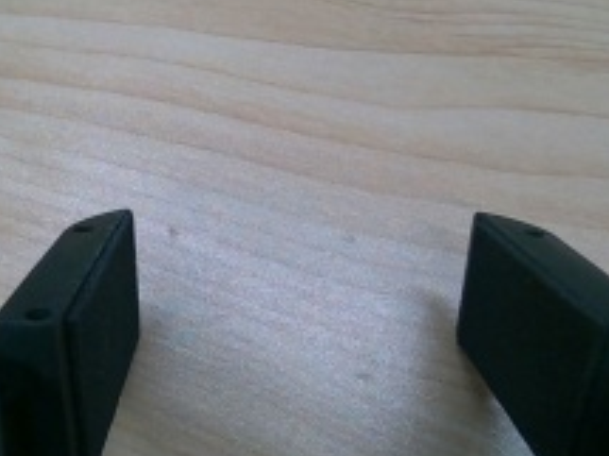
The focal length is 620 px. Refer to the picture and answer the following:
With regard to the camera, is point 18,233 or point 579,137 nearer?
point 18,233

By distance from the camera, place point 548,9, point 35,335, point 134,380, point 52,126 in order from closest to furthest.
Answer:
point 35,335 → point 134,380 → point 52,126 → point 548,9

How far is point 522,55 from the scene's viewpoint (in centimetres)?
14.6

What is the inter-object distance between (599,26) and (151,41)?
106 millimetres

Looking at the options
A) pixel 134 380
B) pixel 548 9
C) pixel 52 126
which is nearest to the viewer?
pixel 134 380

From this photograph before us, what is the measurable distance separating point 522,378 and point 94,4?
124 mm

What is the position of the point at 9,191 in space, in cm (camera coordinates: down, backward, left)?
(-0.7, -11.7, 5.8)

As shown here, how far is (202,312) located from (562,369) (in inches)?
2.32

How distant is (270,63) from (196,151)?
1.15 inches

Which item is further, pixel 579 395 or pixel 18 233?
pixel 18 233

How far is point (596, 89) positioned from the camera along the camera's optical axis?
143 millimetres

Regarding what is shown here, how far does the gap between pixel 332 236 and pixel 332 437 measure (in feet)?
0.122

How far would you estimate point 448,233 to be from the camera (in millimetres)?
121

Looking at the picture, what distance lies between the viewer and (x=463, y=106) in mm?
137

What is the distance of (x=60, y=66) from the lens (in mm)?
134

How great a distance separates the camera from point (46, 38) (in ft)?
0.452

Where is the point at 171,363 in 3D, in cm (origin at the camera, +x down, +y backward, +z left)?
(2.3, -10.3, 2.3)

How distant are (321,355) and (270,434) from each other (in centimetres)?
1.6

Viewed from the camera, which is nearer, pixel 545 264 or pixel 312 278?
pixel 545 264

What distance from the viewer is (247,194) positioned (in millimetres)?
121

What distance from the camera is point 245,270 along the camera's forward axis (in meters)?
0.113

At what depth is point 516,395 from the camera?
8.3 cm

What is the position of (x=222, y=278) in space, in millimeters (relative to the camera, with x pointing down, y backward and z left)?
(9, -112, 15)
